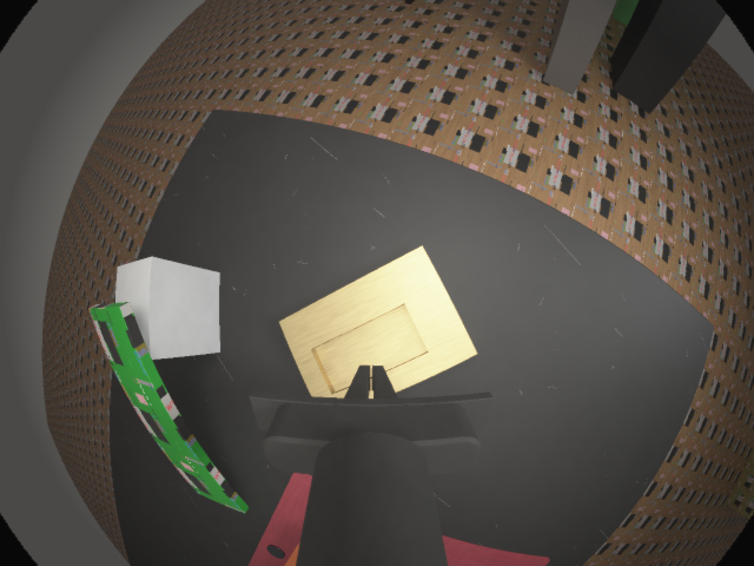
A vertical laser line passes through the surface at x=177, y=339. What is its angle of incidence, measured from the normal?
90°
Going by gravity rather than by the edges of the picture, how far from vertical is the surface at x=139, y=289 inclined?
90°
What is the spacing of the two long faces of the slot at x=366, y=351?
0.039 m
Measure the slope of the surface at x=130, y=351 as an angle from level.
24°
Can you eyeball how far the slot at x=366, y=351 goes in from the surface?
0.008 m
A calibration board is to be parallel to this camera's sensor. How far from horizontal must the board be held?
13°
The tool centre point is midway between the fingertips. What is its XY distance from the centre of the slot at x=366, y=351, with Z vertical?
0.013 m
